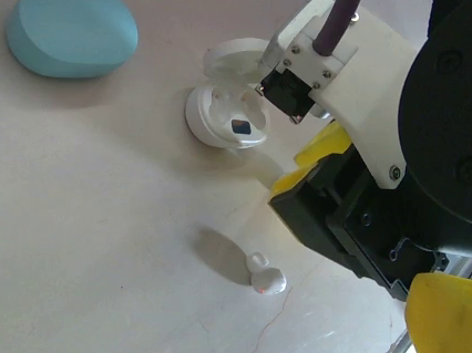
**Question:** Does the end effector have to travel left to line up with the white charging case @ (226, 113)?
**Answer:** no

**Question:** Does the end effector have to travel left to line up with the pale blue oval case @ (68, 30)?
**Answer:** yes

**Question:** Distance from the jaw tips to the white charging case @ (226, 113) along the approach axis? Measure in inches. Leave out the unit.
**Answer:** 6.4

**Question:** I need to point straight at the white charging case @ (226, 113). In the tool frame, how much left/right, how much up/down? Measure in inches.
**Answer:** right 0.9; down 1.0

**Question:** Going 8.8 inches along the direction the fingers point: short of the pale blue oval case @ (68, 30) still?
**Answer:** no

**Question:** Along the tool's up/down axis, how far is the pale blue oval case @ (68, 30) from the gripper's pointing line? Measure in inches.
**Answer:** up 1.2

